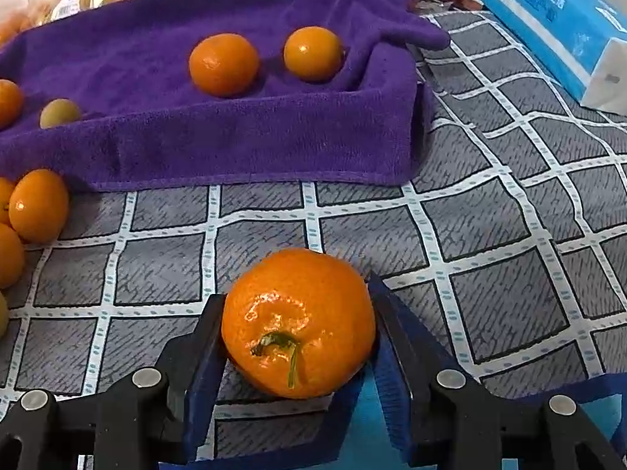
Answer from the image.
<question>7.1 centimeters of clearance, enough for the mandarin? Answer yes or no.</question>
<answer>Yes</answer>
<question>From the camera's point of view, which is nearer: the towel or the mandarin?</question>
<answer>The mandarin</answer>
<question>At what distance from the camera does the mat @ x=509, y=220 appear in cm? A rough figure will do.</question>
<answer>13 centimeters</answer>
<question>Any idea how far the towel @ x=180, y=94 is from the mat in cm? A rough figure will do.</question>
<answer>19 centimeters</answer>
